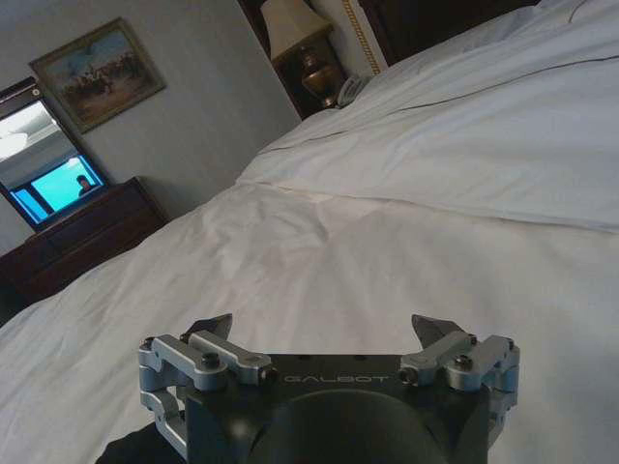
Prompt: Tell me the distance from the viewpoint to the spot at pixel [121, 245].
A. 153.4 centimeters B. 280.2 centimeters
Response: B

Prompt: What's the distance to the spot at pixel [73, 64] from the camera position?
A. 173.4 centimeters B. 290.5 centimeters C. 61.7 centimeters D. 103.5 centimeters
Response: B

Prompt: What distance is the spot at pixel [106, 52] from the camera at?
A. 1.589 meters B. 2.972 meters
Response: B

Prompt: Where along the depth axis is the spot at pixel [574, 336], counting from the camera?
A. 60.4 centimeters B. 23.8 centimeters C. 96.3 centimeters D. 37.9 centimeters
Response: B

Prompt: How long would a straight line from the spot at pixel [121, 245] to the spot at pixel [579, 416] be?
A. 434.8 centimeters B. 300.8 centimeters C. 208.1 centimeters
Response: B

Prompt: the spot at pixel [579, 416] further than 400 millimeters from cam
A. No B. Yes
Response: A

